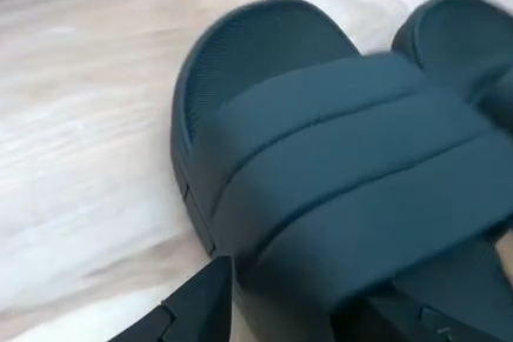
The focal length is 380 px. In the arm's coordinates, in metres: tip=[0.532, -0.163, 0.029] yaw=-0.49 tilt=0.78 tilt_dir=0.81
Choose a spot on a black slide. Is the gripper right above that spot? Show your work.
Black slide: pixel (339, 195)
Where the gripper would land: (283, 276)
Error right in the image ≈ 0.007 m
Error up in the image ≈ 0.015 m
Image right, in the arm's axes = (cos(yaw), sin(yaw)) = (cos(-0.49), sin(-0.49)) = (0.882, -0.471)
Image up, in the arm's axes = (-sin(yaw), cos(yaw)) = (0.471, 0.882)
Move = error right × image right + error up × image up = 0.007 × (0.882, -0.471) + 0.015 × (0.471, 0.882) = (0.013, 0.010) m
Target = tip + move = (0.532, -0.163) + (0.013, 0.010) = (0.545, -0.153) m
Length of the move = √(0.013² + 0.010²) = 0.016 m
Lined up (within 0.02 m)? 0.016 < 0.02, so yes
